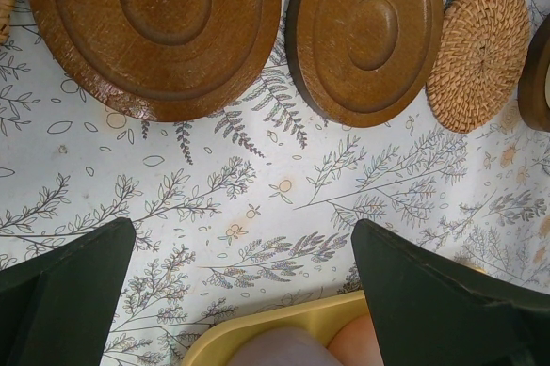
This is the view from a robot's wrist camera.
Prompt: Relative to my fingertips, how far to the side is the woven coaster at <479, 62> in meters? Format: JSON Use signs: + is right.
Response: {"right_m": 0.169}

Prompt: Check whether the yellow tray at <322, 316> sits less than 0.068 m away from the jaw tips. Format: JSON
Response: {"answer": false}

Prompt: How far do I shift left or right to line up with the ringed wooden coaster at <534, 86> in meters? Format: JSON Positive means right.
Response: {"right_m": 0.234}

